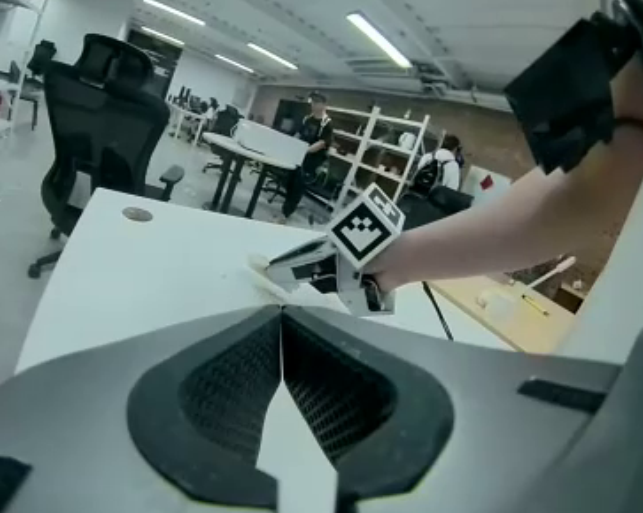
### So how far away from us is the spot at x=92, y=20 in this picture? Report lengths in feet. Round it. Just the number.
8

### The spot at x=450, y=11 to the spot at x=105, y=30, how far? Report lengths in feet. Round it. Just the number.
19

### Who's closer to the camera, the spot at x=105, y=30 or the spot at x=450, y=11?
spot at x=450, y=11

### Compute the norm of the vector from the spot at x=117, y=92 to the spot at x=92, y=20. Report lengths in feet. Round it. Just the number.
18

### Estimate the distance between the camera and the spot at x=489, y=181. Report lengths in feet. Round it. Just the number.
9

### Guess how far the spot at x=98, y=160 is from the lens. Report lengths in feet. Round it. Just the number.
2

